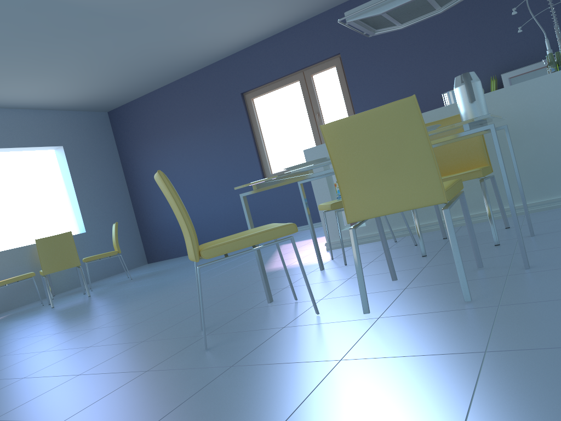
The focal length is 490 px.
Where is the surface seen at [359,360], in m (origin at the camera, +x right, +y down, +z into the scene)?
(0.22, 0.41, 1.33)

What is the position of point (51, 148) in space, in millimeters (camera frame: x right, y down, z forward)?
(-3241, -873, 6885)

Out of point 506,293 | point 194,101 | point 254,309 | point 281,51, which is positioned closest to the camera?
point 506,293

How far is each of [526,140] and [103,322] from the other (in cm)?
290

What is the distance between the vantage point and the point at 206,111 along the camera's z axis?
680 centimetres

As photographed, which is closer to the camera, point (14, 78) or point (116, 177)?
point (14, 78)

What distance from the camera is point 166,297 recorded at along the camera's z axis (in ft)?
11.4

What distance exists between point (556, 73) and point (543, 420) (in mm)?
2633

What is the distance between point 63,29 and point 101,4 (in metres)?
0.56

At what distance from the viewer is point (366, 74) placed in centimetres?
565

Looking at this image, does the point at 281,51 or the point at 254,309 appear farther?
the point at 281,51

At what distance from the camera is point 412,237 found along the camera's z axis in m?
2.94

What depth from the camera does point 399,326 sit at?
1.53 m

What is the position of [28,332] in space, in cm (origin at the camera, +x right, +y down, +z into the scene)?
(-183, 89, 353)

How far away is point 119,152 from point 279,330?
6.57m

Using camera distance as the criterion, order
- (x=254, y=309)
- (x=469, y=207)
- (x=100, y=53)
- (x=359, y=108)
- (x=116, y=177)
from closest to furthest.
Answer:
(x=254, y=309) < (x=469, y=207) < (x=100, y=53) < (x=359, y=108) < (x=116, y=177)

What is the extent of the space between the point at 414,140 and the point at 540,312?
25.3 inches

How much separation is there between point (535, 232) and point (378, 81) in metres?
3.55

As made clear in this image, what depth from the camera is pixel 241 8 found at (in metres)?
5.07

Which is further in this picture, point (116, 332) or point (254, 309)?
point (116, 332)

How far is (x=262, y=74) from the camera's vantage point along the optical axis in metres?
6.29

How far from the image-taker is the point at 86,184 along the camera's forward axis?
7.10m

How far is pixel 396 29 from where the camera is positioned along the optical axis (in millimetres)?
3843
